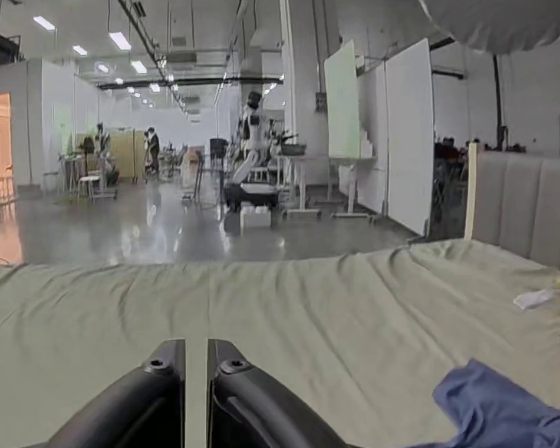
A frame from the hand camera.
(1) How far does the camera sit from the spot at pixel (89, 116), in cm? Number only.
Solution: 648.2
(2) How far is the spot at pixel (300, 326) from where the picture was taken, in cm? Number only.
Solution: 69.2
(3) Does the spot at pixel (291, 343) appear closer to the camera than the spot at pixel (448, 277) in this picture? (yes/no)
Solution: Yes.
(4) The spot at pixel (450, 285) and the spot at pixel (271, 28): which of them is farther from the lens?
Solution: spot at pixel (271, 28)
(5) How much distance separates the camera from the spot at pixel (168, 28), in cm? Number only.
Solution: 684.3
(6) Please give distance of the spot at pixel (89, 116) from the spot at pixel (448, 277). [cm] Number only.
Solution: 776.3
